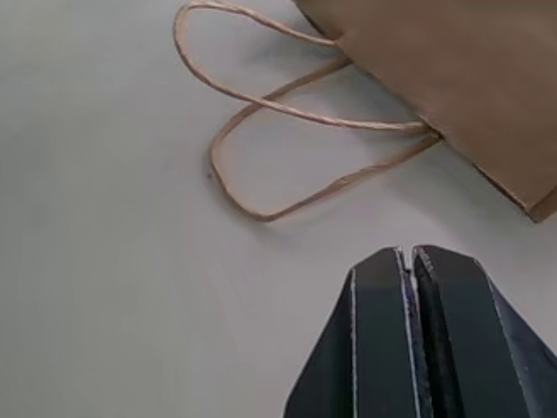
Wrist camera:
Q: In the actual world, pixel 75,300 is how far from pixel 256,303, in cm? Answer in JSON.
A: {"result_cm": 7.8}
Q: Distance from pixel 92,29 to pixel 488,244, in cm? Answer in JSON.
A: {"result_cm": 27.0}
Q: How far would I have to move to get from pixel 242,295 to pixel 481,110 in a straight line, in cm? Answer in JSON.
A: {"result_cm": 12.2}
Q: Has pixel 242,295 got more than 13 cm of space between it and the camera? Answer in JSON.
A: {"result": true}
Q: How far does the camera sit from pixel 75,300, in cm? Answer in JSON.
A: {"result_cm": 28.3}
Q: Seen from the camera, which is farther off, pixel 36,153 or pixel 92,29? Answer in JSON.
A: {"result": "pixel 92,29"}
